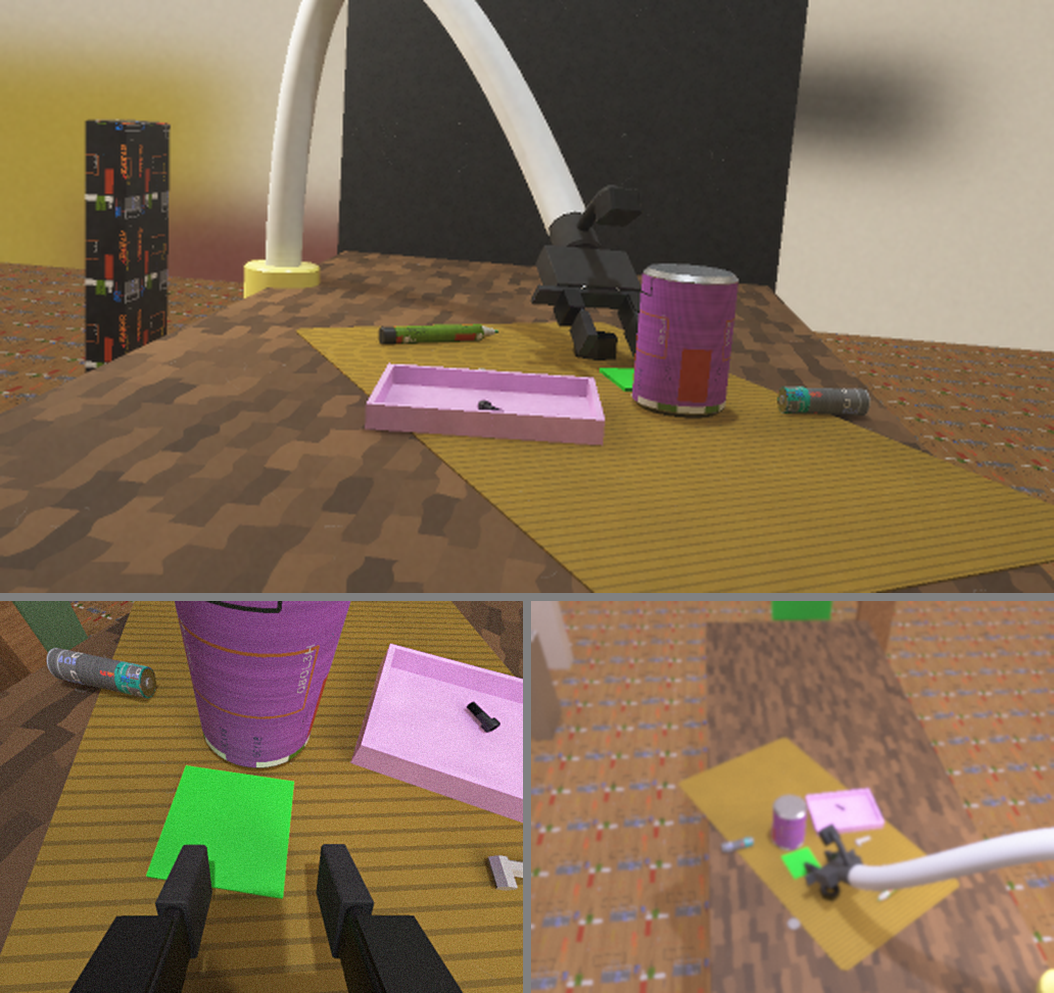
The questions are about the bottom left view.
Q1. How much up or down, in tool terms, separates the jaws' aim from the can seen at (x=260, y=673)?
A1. Move 75 millimeters up.

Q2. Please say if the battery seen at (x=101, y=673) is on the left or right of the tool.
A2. Going by the photo, left.

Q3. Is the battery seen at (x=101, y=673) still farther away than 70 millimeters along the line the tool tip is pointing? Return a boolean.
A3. True

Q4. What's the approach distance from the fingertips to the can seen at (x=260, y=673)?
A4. I'd say 28 millimeters.

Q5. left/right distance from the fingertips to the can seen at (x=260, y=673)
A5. Looks like 2 millimeters left.

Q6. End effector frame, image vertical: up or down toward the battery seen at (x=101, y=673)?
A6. Direction: up.

